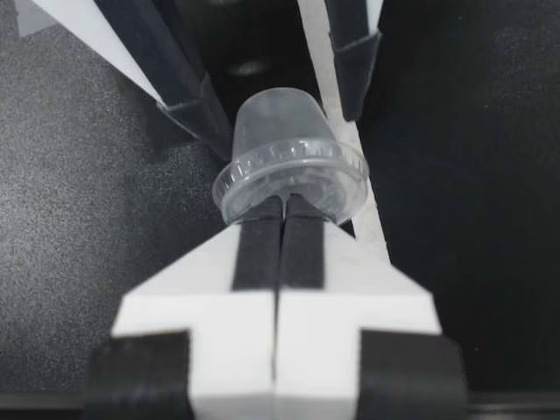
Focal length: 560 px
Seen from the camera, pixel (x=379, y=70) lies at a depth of 19.1cm.
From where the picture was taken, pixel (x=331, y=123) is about 19.2cm away.
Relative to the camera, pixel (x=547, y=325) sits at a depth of 16.7cm.
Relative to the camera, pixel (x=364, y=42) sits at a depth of 14.5cm.
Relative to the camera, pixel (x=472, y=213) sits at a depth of 17.7cm.
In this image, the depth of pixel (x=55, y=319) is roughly 20.5cm.
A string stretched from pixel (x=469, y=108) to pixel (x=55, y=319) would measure 16.4cm.
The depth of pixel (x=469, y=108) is 18.2cm.
